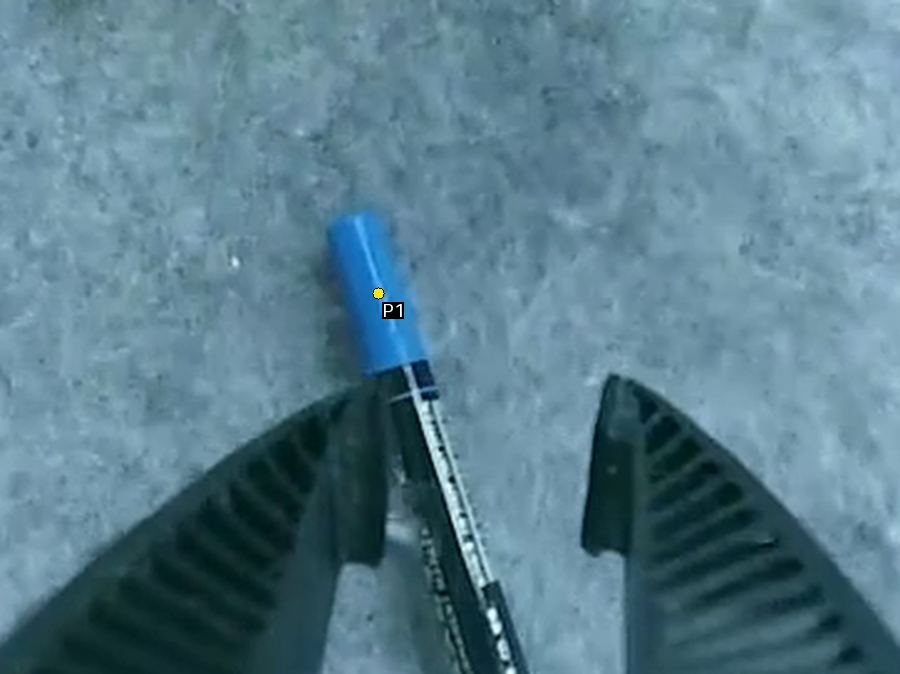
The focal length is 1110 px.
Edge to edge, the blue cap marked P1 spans 0.010 metres.
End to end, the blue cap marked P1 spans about 0.025 metres.
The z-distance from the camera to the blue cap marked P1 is 0.174 metres.
